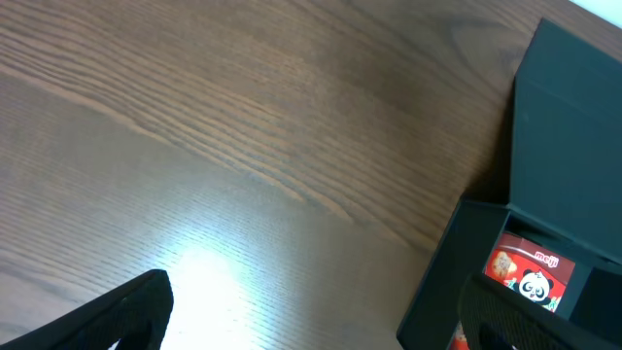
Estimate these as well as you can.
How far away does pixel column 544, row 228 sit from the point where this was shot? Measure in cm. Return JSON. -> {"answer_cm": 30.7}
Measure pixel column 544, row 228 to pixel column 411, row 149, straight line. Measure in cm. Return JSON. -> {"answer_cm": 15.3}
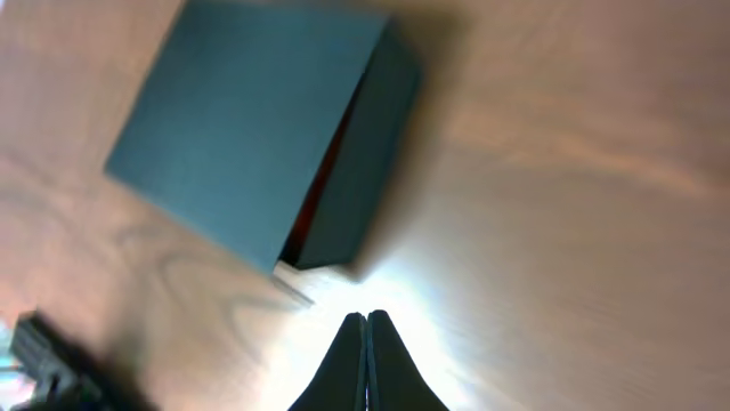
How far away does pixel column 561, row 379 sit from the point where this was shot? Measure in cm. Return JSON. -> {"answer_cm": 24.9}
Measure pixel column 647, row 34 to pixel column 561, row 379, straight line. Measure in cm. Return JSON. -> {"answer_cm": 23.6}
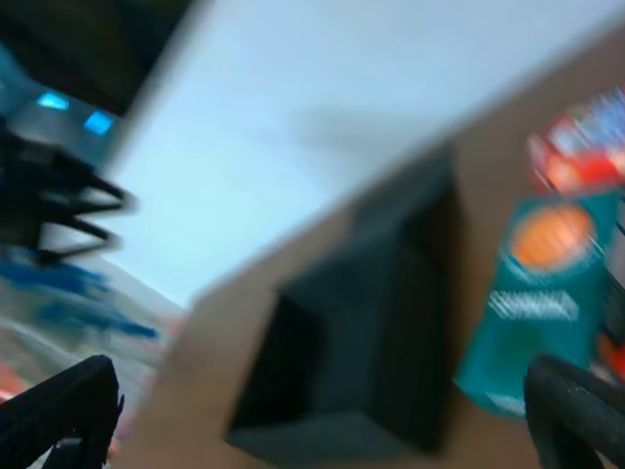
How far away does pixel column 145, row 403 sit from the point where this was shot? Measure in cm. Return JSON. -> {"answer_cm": 93.9}
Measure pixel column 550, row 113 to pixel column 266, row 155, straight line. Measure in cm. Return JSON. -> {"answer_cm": 46.5}
